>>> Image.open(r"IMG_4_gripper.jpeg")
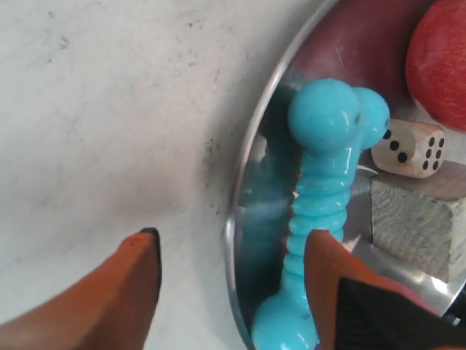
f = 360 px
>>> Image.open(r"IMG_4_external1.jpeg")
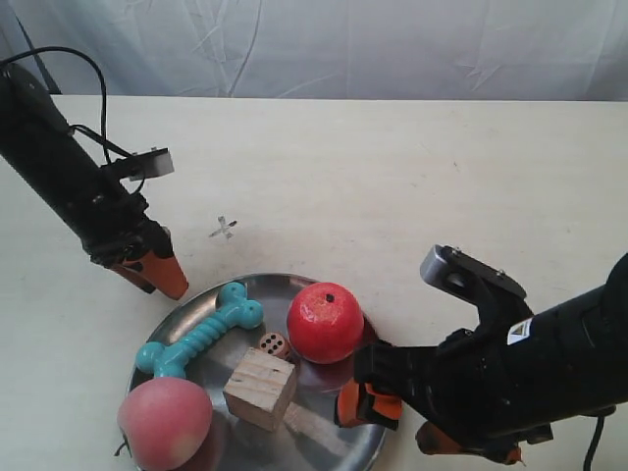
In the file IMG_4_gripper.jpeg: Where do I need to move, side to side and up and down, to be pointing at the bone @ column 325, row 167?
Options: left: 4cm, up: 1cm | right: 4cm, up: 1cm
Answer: right: 4cm, up: 1cm
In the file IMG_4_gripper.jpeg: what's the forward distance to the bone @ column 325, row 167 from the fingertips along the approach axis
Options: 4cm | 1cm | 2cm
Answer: 4cm
